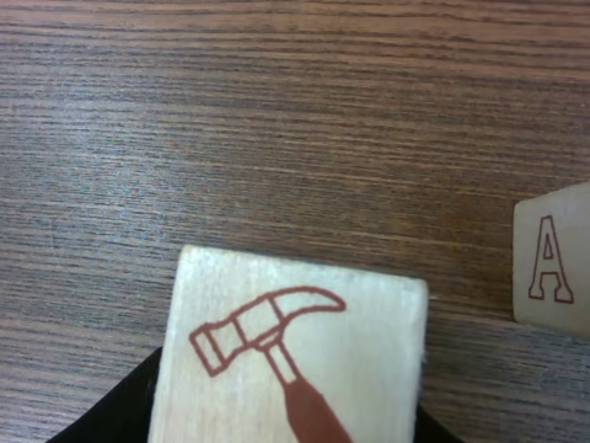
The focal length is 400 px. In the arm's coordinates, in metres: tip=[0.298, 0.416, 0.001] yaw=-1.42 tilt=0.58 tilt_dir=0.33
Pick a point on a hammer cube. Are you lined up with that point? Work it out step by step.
Hammer cube: at (291, 363)
Going straight down, the gripper lands at: (258, 366)
Offset right in the picture ≈ 0.010 m
Offset up in the picture ≈ 0.008 m
Picture right, in the arm's axes = (cos(yaw), sin(yaw)) = (cos(-1.42), sin(-1.42)) = (0.150, -0.989)
Picture up, in the arm's axes = (-sin(yaw), cos(yaw)) = (0.989, 0.150)
Move = offset right × picture right + offset up × picture up = 0.010 × (0.150, -0.989) + 0.008 × (0.989, 0.150) = (0.009, -0.009) m
Goal = tip + move = (0.298, 0.416) + (0.009, -0.009) = (0.307, 0.407) m
Length of the move = √(0.009² + (-0.009)²) = 0.013 m
Lined up (within 0.02 m)? 0.013 < 0.02, so yes
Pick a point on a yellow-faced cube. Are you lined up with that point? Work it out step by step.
Yellow-faced cube: at (584, 282)
Going straight down, the gripper lands at: (258, 366)
Offset right in the picture ≈ 0.064 m
Offset up in the picture ≈ 0.021 m
Picture right, in the arm's axes = (cos(yaw), sin(yaw)) = (cos(-1.42), sin(-1.42)) = (0.150, -0.989)
Picture up, in the arm's axes = (-sin(yaw), cos(yaw)) = (0.989, 0.150)
Move = offset right × picture right + offset up × picture up = 0.064 × (0.150, -0.989) + 0.021 × (0.989, 0.150) = (0.030, -0.060) m
Goal = tip + move = (0.298, 0.416) + (0.030, -0.060) = (0.328, 0.356) m
Length of the move = √(0.030² + (-0.060)²) = 0.067 m
Lined up (within 0.02 m)? 0.067 ≥ 0.02, so no
